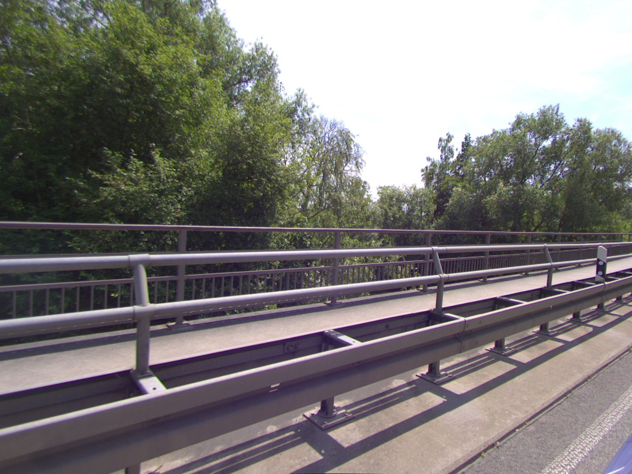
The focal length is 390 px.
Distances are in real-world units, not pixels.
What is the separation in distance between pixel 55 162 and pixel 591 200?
116 feet

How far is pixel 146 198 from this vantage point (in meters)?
8.67

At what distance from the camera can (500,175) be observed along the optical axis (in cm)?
4306

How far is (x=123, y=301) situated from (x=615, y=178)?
128ft

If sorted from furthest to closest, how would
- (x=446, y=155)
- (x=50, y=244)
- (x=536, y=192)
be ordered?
(x=446, y=155) > (x=536, y=192) > (x=50, y=244)

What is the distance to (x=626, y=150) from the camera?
3302cm

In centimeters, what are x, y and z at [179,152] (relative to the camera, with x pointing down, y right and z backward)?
(-222, -370, -1085)

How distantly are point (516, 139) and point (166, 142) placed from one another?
108 feet

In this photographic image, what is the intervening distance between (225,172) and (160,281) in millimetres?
3316

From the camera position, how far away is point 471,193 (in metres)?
38.6

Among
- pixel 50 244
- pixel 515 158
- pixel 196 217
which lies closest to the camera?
pixel 50 244

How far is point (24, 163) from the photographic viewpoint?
1031 centimetres

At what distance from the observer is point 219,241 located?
1094cm

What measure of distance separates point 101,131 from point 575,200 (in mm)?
35425

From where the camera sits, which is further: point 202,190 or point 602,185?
point 602,185

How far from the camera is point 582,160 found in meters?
34.1

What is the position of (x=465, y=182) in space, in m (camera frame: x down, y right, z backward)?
(-5.52, 15.72, -40.39)

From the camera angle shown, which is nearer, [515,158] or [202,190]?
[202,190]

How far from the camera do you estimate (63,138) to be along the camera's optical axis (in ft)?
30.7

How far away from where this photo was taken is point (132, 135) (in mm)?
10059

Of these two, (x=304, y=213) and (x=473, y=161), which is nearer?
(x=304, y=213)

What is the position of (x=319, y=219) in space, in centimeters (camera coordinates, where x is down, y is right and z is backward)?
(-69, 16, -1553)

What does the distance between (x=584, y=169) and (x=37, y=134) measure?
40.2 m
